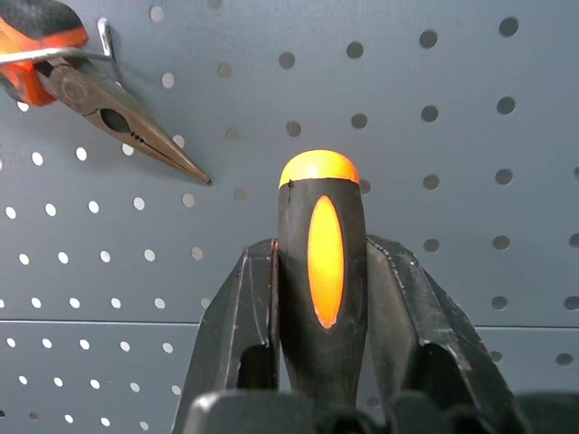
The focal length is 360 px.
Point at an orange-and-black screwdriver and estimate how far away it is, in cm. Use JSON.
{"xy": [321, 271], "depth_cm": 8.8}
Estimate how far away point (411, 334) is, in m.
0.07
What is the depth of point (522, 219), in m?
0.14
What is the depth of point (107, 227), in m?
0.16
